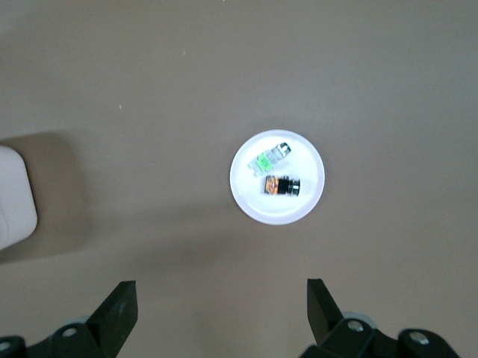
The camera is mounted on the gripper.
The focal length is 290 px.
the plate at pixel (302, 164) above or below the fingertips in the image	above
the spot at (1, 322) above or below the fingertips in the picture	below
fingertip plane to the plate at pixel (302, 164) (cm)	41.5
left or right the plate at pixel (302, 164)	right
